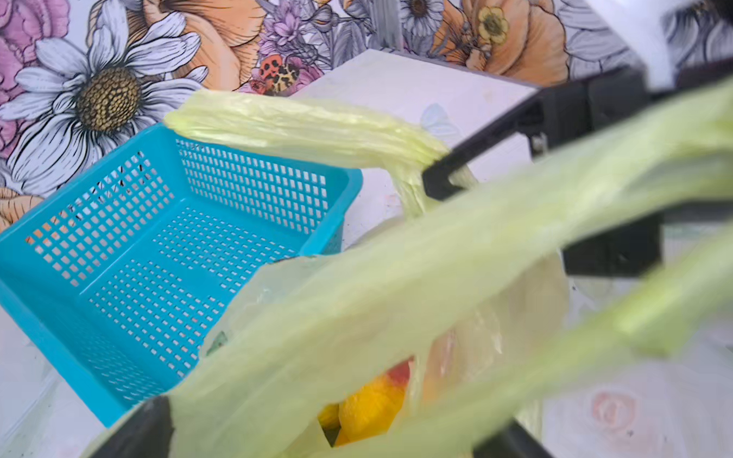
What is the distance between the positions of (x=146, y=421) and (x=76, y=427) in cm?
35.3

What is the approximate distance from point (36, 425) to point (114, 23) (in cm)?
48.4

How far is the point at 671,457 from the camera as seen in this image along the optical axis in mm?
271

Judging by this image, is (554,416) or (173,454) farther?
(554,416)

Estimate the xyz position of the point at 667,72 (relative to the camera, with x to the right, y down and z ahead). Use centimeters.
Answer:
(10.1, -5.0, 13.6)

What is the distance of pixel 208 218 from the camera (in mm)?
485

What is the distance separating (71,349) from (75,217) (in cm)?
22.5

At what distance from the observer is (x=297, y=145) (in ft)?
0.638

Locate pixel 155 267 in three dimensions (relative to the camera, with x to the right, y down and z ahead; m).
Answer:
(-0.269, 0.046, 0.436)

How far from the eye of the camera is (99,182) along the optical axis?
1.389 ft

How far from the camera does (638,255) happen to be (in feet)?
0.420

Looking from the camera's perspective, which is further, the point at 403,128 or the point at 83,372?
the point at 83,372

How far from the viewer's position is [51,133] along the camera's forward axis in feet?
1.569

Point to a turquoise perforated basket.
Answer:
[39, 291]

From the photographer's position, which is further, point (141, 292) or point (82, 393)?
point (141, 292)

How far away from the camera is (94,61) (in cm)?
47.7

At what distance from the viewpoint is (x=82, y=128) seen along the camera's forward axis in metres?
0.504

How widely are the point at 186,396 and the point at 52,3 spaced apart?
58.5 cm
